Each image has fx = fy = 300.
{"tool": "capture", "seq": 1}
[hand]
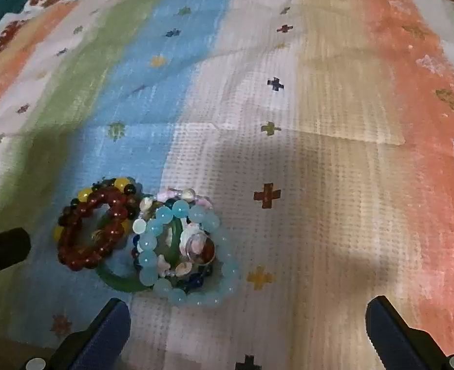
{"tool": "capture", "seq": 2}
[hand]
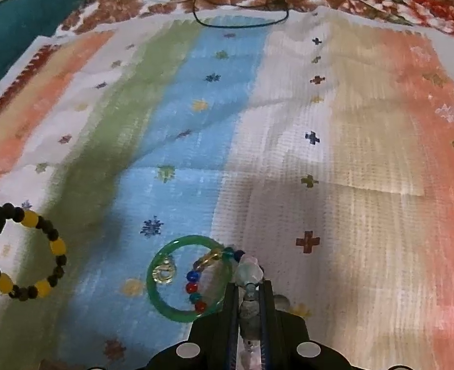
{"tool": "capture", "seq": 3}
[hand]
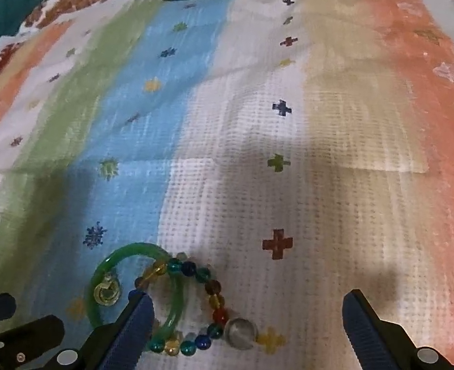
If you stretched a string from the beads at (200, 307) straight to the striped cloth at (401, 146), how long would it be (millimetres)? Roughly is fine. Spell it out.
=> One hundred eighty-five millimetres.
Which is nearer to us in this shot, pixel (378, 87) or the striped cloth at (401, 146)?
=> The striped cloth at (401, 146).
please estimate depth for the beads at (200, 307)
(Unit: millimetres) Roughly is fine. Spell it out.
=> One hundred sixty-nine millimetres.
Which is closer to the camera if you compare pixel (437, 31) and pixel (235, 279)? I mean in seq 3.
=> Pixel (235, 279).
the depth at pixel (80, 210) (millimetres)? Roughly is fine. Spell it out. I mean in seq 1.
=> Two hundred twenty-nine millimetres.
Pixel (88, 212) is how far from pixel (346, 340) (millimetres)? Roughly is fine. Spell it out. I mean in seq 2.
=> Two hundred seventy-four millimetres.
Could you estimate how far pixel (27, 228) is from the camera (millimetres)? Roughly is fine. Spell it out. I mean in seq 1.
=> Two hundred thirty-one millimetres.
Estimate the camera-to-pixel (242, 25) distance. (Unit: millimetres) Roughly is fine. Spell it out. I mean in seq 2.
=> Four hundred eighty-nine millimetres.
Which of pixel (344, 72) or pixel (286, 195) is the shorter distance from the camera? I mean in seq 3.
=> Pixel (286, 195).
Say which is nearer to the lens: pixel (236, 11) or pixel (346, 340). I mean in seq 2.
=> Pixel (346, 340).
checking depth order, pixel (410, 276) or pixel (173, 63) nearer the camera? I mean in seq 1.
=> Pixel (410, 276).
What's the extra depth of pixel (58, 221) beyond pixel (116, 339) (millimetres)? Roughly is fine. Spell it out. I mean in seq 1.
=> One hundred thirty-three millimetres.
